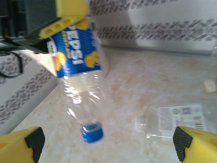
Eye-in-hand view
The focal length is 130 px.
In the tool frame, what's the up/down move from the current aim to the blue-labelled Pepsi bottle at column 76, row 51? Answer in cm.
Moving 3.6 cm up aligns it.
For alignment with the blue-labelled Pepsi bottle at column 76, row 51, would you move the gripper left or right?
It's left for the blue-labelled Pepsi bottle at column 76, row 51.
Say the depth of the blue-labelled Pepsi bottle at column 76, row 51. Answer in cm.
About 16.6 cm from the camera.
